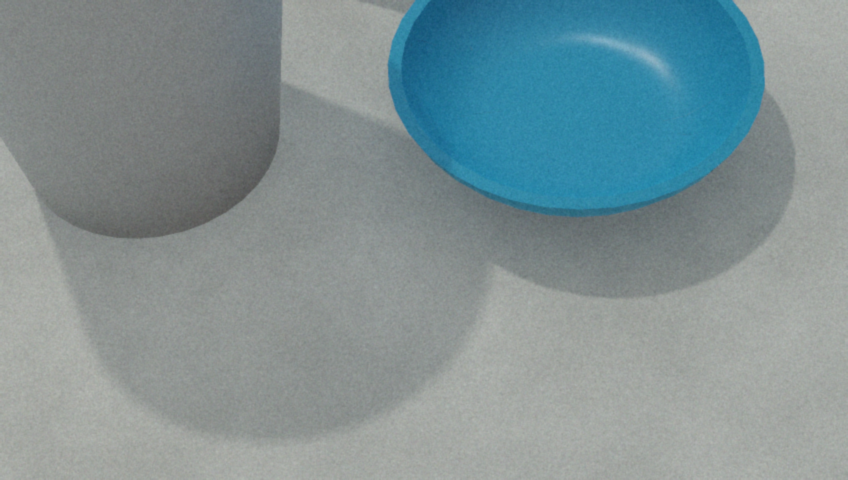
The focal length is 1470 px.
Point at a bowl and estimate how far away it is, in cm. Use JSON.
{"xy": [576, 96], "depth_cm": 33.8}
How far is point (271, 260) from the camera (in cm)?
31.7
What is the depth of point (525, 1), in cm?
34.9
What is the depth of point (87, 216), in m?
0.317
